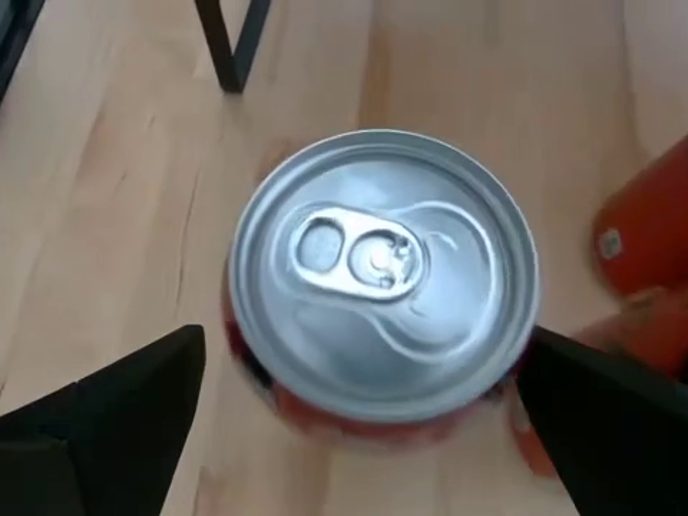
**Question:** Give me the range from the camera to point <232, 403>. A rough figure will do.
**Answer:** Depth: 19 centimeters.

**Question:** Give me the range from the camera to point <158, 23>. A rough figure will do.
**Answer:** Depth: 26 centimeters.

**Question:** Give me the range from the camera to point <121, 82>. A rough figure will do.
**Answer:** Depth: 25 centimeters.

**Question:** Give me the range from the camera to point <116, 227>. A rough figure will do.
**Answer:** Depth: 22 centimeters.

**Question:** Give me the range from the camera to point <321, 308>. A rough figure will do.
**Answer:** Depth: 9 centimeters.

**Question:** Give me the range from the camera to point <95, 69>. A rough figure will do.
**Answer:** Depth: 25 centimeters.

